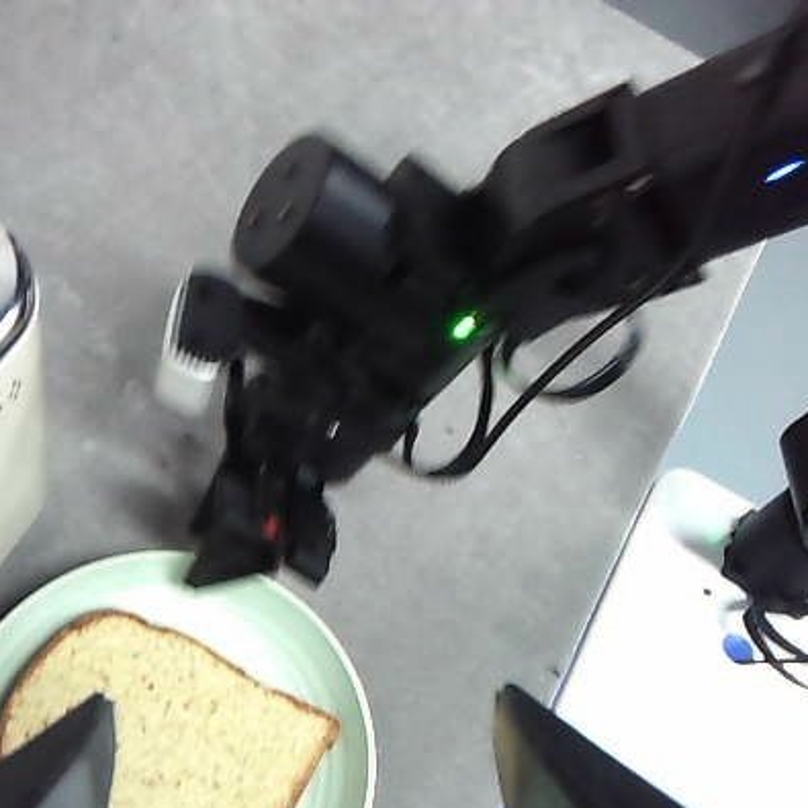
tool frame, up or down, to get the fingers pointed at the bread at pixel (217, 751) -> down
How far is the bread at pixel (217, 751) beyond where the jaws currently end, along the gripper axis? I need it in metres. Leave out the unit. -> 0.275
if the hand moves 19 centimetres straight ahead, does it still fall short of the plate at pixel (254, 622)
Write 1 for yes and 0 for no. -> 1
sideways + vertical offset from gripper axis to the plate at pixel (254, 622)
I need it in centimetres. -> left 3.0, down 16.8
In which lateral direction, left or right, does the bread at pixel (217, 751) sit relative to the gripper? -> left
